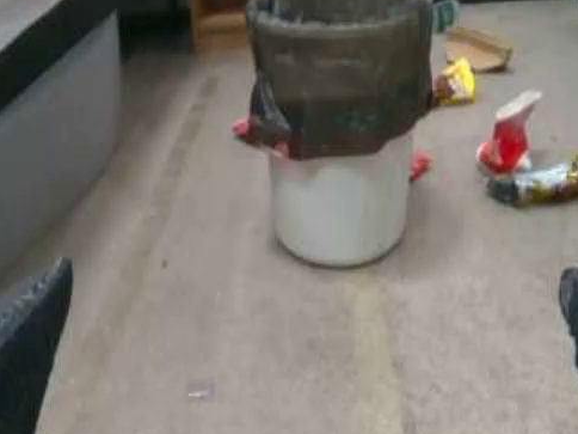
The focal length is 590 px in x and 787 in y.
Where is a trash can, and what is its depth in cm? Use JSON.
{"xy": [339, 43], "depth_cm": 70.5}
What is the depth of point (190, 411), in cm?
65.2
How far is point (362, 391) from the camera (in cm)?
65.3
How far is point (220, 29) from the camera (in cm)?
178.0
